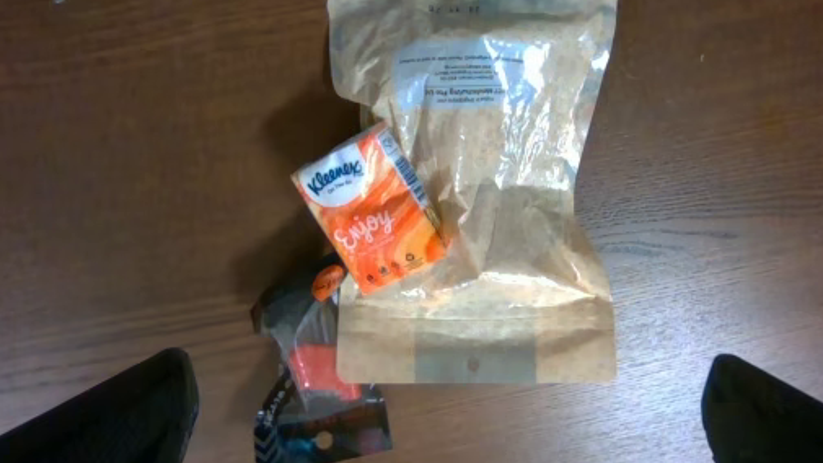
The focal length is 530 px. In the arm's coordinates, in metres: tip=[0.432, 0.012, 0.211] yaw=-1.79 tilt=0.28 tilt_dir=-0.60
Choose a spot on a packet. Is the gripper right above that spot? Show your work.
Packet: at (360, 188)
Spot straight below the gripper: (412, 198)
Gap right in the image ≈ -0.026 m
Gap up in the image ≈ 0.006 m
Image right, in the arm's axes = (cos(yaw), sin(yaw)) = (cos(-1.79), sin(-1.79)) = (-0.217, -0.976)
Image up, in the arm's axes = (-sin(yaw), cos(yaw)) = (0.976, -0.217)
Move = gap right × image right + gap up × image up = -0.026 × (-0.217, -0.976) + 0.006 × (0.976, -0.217) = (0.011, 0.024) m
New position = tip + move = (0.432, 0.012) + (0.011, 0.024) = (0.443, 0.036) m
Length of the move = √(0.011² + 0.024²) = 0.026 m
Lined up (within 0.02 m)? 0.026 ≥ 0.02, so no
